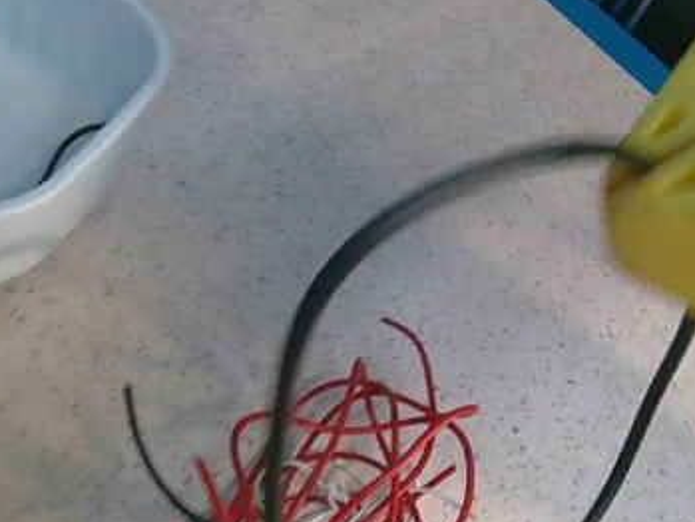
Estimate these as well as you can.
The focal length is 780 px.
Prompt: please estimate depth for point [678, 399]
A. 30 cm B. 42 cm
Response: B

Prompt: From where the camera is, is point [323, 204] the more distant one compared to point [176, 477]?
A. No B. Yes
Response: B

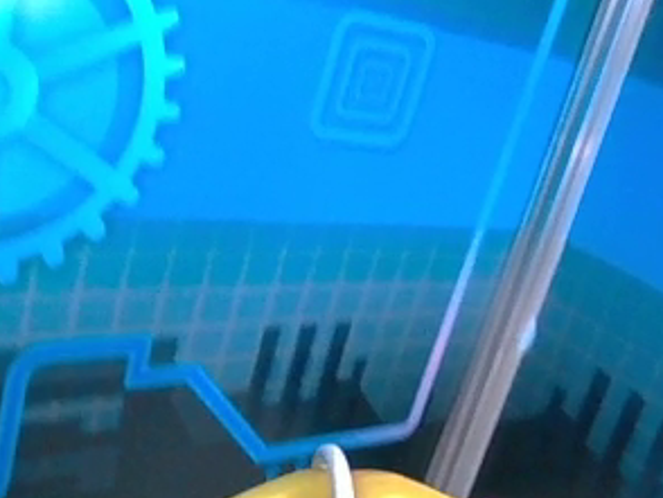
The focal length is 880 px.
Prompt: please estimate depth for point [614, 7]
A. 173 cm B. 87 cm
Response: B

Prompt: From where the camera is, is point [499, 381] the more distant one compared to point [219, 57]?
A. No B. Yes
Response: B

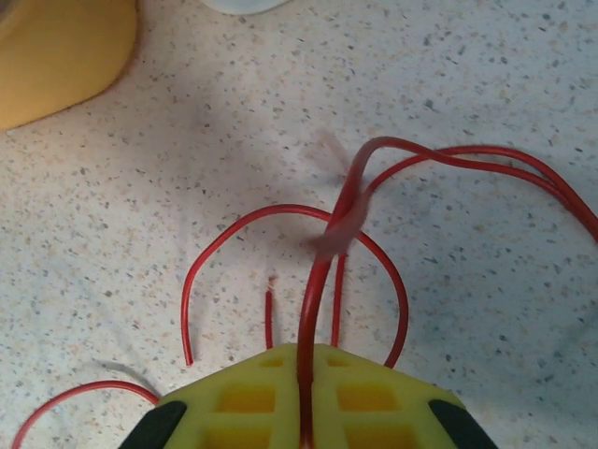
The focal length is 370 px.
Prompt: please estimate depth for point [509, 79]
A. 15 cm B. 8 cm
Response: A

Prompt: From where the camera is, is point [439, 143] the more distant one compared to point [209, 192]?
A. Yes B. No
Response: B

